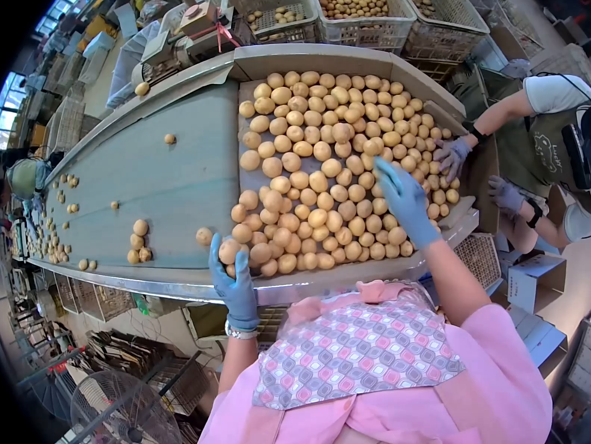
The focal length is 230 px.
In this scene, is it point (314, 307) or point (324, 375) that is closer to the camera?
point (324, 375)

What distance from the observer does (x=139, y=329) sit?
1.810 metres

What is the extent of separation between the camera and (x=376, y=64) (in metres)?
0.472

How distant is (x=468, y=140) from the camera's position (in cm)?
51.3

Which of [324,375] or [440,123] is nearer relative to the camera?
[324,375]

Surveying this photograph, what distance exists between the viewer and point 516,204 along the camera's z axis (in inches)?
17.34

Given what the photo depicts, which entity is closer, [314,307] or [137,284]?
[314,307]

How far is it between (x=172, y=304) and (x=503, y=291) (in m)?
2.035

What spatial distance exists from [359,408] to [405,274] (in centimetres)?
41.0

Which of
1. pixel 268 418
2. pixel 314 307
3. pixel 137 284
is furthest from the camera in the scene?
pixel 137 284

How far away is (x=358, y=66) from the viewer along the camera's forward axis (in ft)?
1.598

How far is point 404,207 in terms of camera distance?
1.265ft

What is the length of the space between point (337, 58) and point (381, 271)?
0.539m

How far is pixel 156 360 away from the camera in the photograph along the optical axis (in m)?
1.506

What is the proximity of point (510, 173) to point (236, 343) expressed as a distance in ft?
3.406

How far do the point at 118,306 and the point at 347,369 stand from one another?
149.3cm

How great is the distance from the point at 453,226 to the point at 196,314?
105.1cm

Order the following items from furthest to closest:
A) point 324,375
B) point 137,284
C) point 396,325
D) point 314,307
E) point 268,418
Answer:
point 137,284 > point 314,307 > point 396,325 > point 324,375 > point 268,418

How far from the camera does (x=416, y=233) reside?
384 mm

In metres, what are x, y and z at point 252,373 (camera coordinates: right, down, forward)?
(-0.063, 0.199, 0.253)

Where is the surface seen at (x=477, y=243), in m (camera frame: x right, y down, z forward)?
(1.013, 0.117, 0.986)

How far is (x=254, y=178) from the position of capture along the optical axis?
0.529m

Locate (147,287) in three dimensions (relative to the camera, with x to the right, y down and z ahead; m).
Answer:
(-0.418, 0.174, 0.520)
